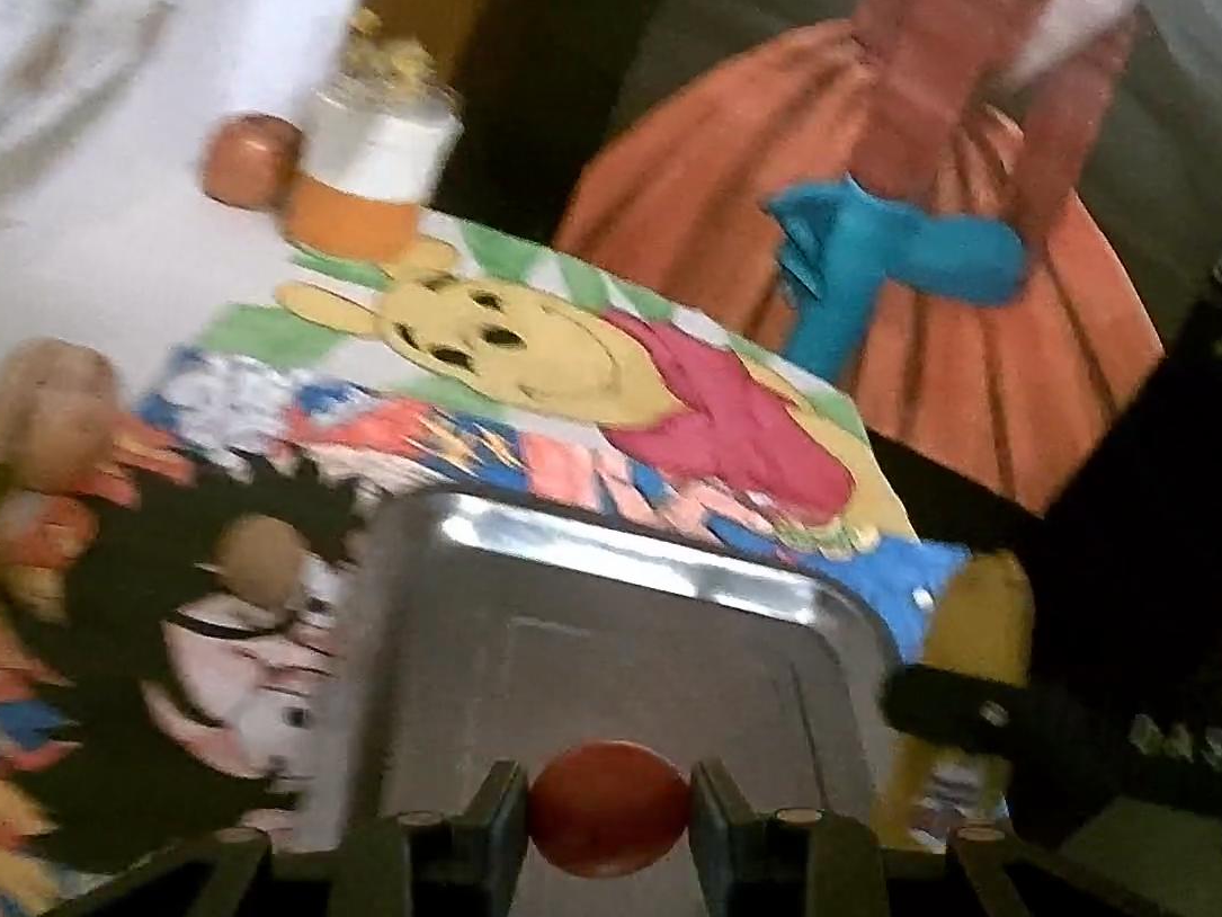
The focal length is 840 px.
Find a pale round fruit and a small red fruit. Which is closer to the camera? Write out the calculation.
Pale round fruit: at (54, 415), depth ≈ 21.4 cm
Small red fruit: at (612, 806), depth ≈ 14.4 cm
Depths: 14.4 < 21.4
Closer to the camera: small red fruit
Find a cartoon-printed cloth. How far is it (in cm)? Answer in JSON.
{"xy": [488, 330], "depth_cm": 44.4}
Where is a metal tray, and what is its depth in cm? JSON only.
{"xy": [634, 578], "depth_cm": 32.1}
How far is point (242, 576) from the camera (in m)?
0.233
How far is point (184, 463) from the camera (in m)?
0.275
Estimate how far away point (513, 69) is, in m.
0.621
